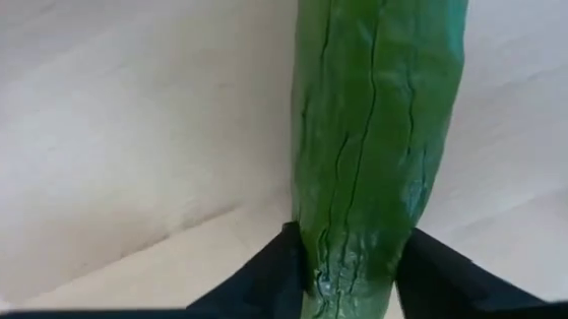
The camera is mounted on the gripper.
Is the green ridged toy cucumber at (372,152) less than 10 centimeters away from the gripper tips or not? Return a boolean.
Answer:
true
